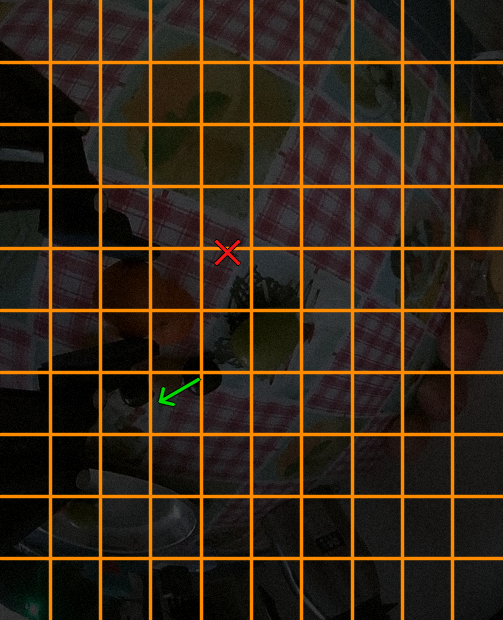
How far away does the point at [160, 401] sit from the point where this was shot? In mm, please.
206 mm
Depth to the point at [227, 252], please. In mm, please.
181 mm
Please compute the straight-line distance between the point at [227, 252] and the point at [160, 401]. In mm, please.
128 mm
